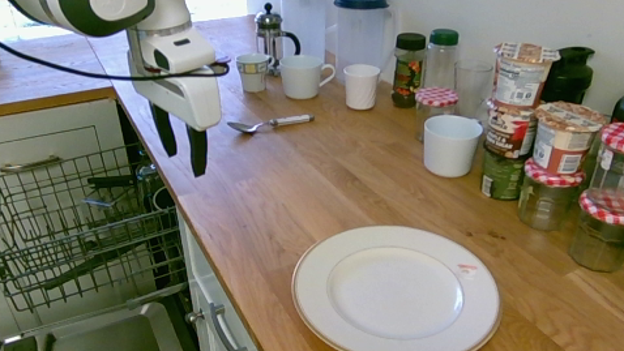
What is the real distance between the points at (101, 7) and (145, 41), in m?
0.090
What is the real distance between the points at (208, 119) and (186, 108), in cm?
3.5
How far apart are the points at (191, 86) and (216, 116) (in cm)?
5.3
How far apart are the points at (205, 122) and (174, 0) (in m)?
0.153
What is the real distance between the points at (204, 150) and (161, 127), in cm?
9.7
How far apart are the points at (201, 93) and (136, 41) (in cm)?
10.7
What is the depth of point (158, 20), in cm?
62.4
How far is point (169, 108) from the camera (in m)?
0.707
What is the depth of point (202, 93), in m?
0.643
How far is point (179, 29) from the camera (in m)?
0.643
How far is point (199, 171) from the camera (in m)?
0.749
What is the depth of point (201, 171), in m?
0.753
